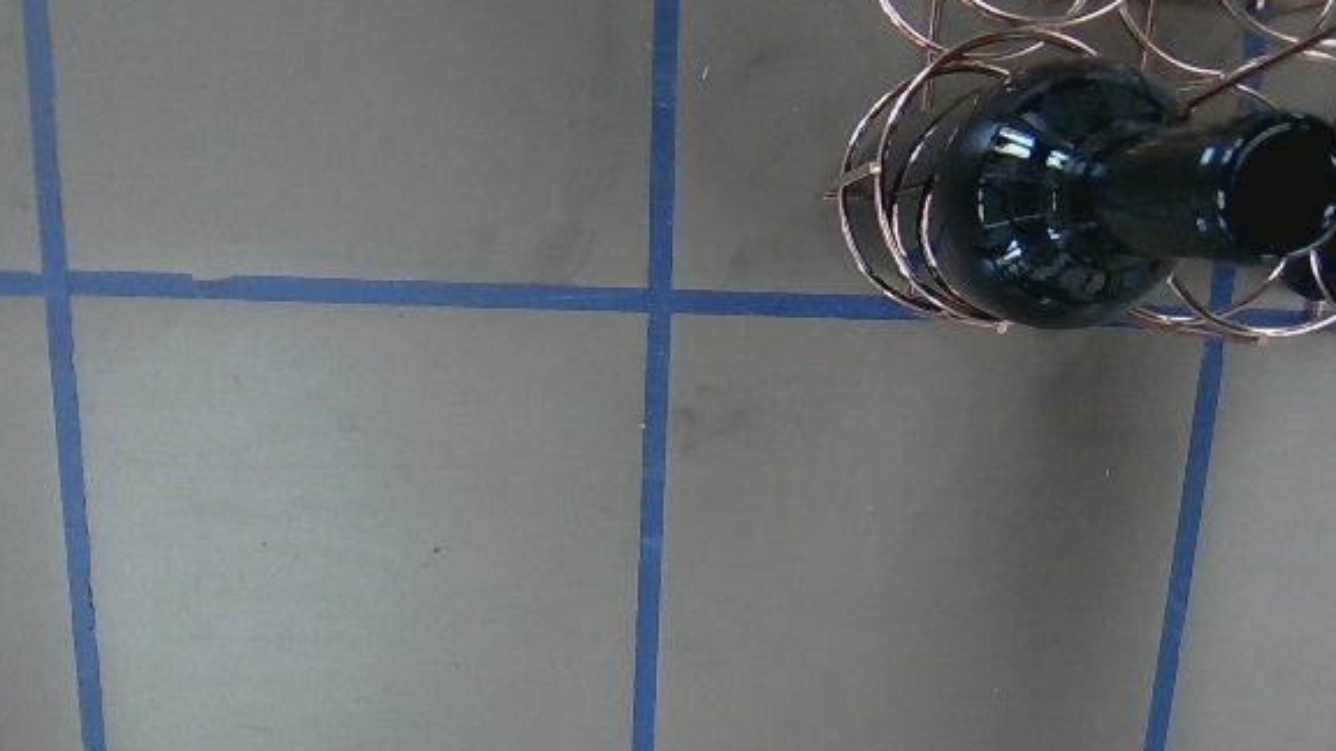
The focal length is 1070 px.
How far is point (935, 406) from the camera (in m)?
0.457
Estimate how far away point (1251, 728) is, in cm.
49.7
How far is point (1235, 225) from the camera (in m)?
0.194
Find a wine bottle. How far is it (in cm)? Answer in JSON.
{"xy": [1079, 179], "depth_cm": 25.9}
